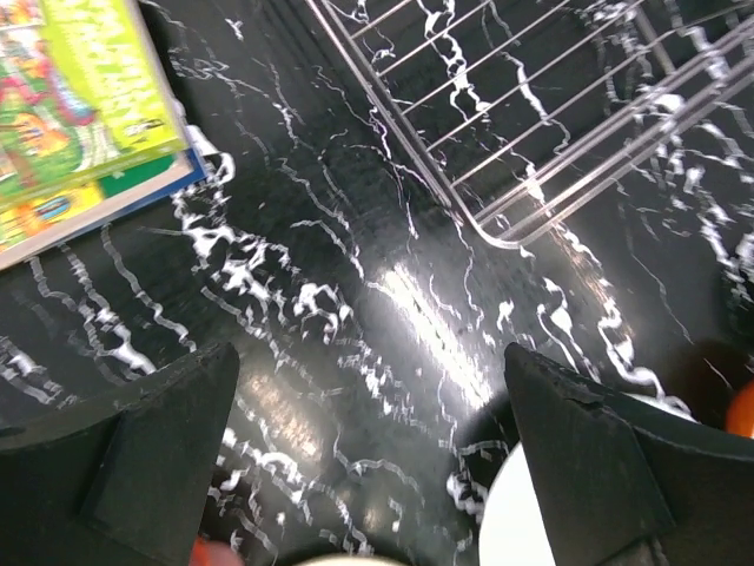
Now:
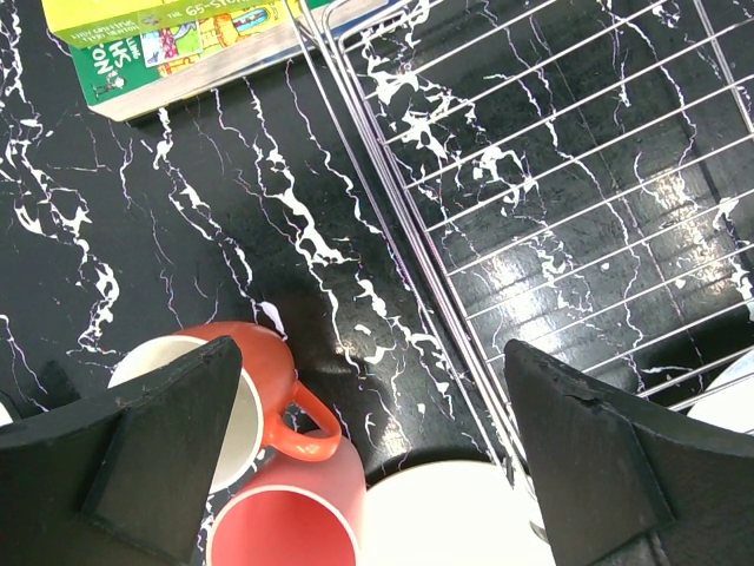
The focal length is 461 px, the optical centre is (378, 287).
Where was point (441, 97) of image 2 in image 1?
[256, 243]
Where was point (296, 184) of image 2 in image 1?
[132, 336]
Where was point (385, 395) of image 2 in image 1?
[247, 513]
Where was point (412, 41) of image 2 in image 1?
[223, 198]
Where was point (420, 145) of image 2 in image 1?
[242, 291]
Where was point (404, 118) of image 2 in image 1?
[224, 268]
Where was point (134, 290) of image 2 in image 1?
out of view
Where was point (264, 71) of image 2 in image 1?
[81, 237]
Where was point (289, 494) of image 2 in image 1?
out of view
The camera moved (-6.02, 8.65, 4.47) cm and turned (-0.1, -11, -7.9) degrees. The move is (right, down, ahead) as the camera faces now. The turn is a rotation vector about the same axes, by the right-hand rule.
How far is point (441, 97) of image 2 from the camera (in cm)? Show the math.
Match in image 1: (256, 243)
Lens distortion: small
Corrected for the turn = (256, 243) rotated by (0.1, 11, 7.9) degrees = (354, 234)
Shift in y = 234 - 97 = 137 px
Pixels from centre = 234 - 287 = -53 px
Depth = (focal length * move down - pixels from centre * move ahead) / shift = (461 * 8.65 - (-53) * 4.47) / 137 = (3987.65 - (-236.91)) / 137 = 4224.56 / 137 = 30.8 cm
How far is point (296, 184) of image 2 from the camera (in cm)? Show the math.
Match in image 1: (132, 336)
Lens distortion: small
Corrected for the turn = (132, 336) rotated by (0.1, 11, 7.9) degrees = (232, 306)
Shift in y = 306 - 184 = 122 px
Pixels from centre = 306 - 287 = 19 px
Depth = (focal length * move down - pixels from centre * move ahead) / shift = (461 * 8.65 - 19 * 4.47) / 122 = (3987.65 - 84.93) / 122 = 3902.72 / 122 = 32.0 cm
